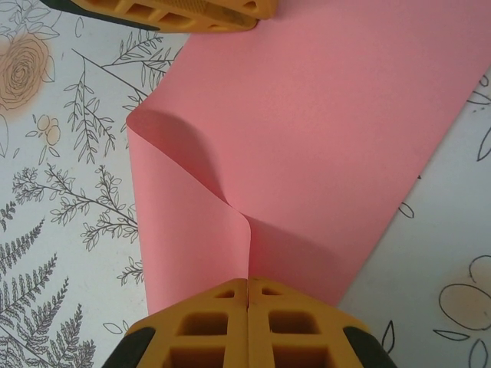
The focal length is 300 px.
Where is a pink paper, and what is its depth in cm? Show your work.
Location: (297, 126)
Endpoints: (131, 160), (436, 145)
Span in pixels = √((436 − 131)² + (160 − 145)²) = 305 px
True span ≈ 10.6 cm
Depth = focal length × true span / span in pixels = 300 × 10.6 / 305 = 10.4 cm
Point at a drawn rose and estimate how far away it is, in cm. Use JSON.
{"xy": [23, 64], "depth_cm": 15.8}
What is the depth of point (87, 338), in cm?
11.8
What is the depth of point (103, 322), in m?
0.12
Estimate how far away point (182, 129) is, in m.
0.12
